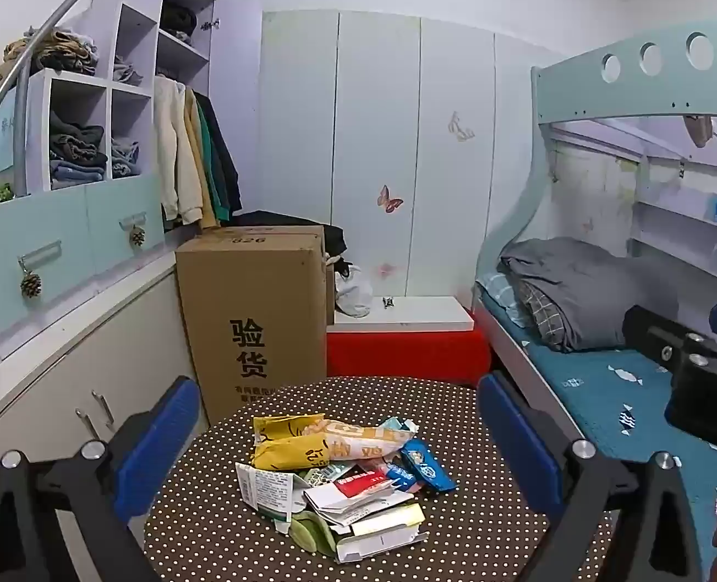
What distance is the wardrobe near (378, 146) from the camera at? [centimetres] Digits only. 149.5
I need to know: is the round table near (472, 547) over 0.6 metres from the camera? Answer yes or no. No.
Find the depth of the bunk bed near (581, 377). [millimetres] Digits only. 991
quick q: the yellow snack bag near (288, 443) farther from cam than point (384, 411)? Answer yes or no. No.
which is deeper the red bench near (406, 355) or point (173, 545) red bench near (406, 355)
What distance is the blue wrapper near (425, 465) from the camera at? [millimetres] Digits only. 375
